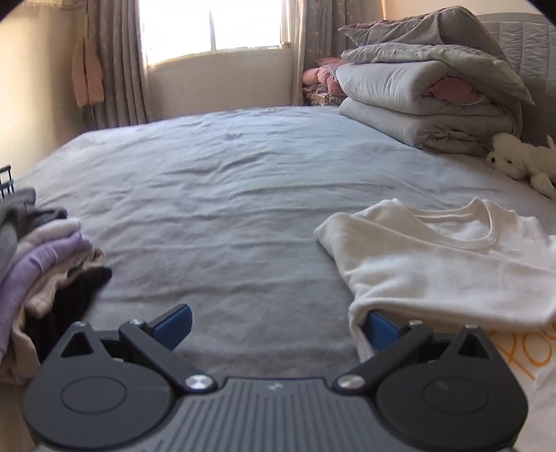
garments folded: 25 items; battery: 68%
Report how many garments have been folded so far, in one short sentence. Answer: 25 items have been folded so far.
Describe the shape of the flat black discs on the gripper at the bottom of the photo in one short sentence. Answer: The black discs are round.
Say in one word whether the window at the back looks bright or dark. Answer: Bright
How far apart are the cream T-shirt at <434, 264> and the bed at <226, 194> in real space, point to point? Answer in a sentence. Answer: The distance is about 26.0 cm.
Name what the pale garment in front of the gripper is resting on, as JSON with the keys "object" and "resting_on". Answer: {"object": "pale garment", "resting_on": "bed"}
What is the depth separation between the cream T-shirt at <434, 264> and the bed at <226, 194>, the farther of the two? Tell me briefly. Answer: 15.0 cm behind.
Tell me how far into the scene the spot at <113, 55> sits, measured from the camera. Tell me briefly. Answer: About 149.4 cm from the camera.
